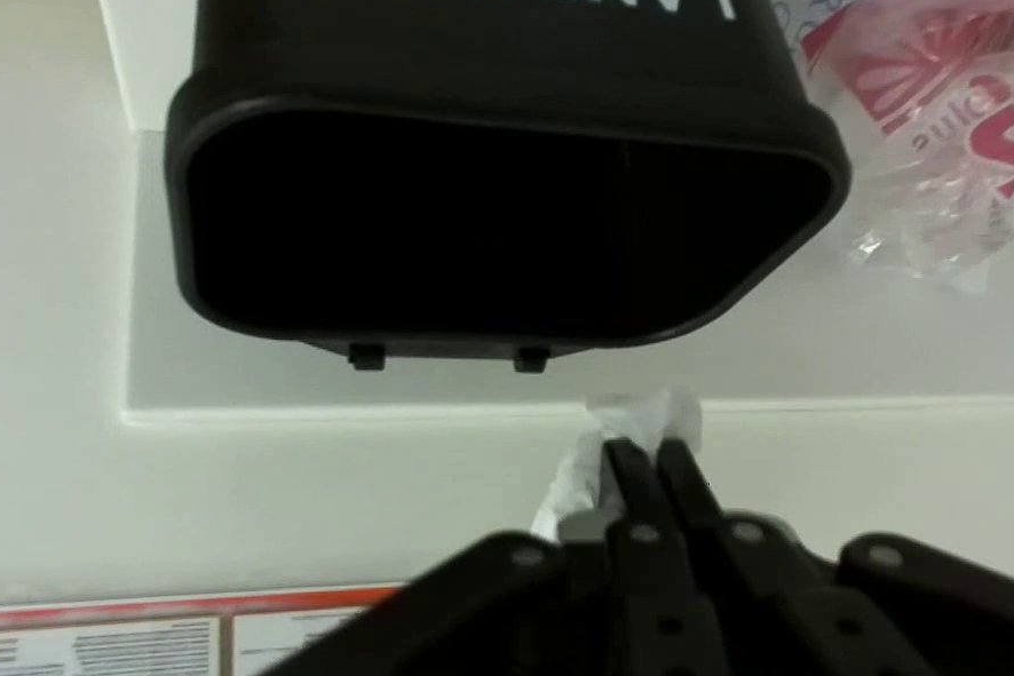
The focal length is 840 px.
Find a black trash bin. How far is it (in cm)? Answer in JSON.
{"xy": [484, 58], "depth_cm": 20.4}
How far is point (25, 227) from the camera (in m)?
0.380
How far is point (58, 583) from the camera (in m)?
0.352
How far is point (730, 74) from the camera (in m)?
0.227
